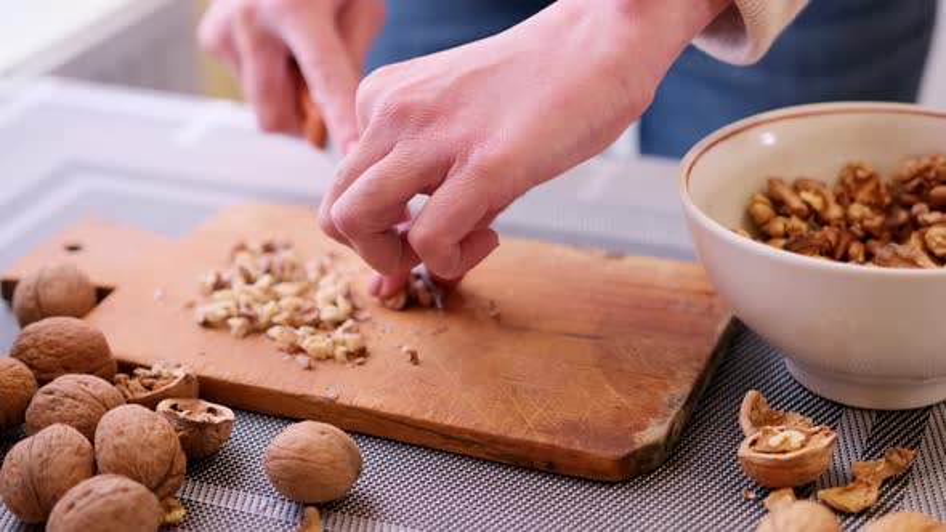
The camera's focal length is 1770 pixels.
In this image, the depth of the walnut half at (198, 425) is roughly 66.4 centimetres.
Looking through the camera, the point at (568, 412) is about 68.6 centimetres away.
The point at (241, 13) appears at a camera distance of 83.1 centimetres.
In this photo, of the point at (906, 382) and the point at (129, 109), the one closer to the camera is the point at (906, 382).
